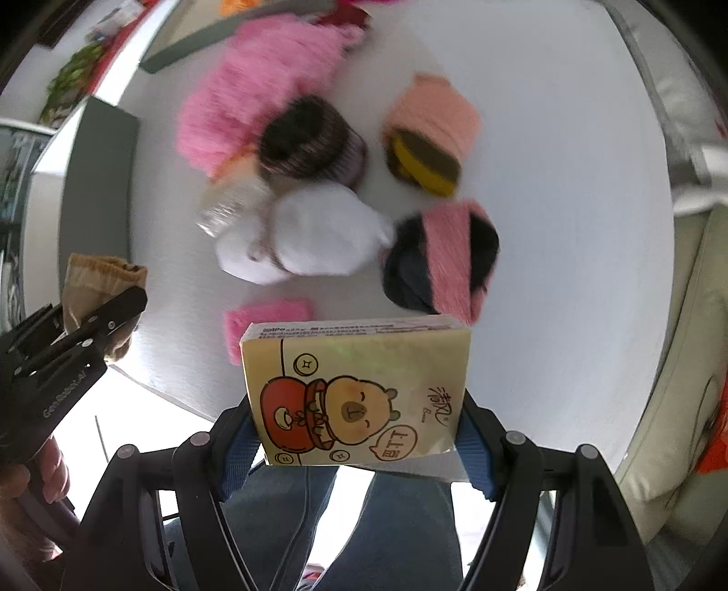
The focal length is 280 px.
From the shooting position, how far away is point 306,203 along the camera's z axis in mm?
179

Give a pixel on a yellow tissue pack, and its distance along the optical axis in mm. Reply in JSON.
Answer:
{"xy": [359, 391], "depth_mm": 95}

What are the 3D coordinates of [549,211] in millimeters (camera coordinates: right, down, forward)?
(181, -93, 207)

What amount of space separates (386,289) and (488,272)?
0.077 m

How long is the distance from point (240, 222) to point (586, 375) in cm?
36.3

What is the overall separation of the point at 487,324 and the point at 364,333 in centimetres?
17.7

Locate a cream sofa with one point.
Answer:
[673, 409]

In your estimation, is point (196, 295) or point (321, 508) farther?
point (321, 508)

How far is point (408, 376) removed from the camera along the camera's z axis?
95mm

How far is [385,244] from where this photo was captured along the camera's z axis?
0.640 feet

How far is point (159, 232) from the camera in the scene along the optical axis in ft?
0.857

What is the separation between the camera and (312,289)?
0.806 ft

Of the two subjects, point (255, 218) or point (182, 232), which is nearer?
point (255, 218)

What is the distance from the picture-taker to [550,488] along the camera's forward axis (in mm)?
61

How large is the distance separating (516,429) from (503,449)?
0.718 feet

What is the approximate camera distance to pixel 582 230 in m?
0.203

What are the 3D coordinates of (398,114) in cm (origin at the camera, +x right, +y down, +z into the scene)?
(3.1, -14.6, 17.0)

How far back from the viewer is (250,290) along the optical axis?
253 mm

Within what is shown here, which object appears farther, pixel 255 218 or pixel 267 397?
pixel 255 218
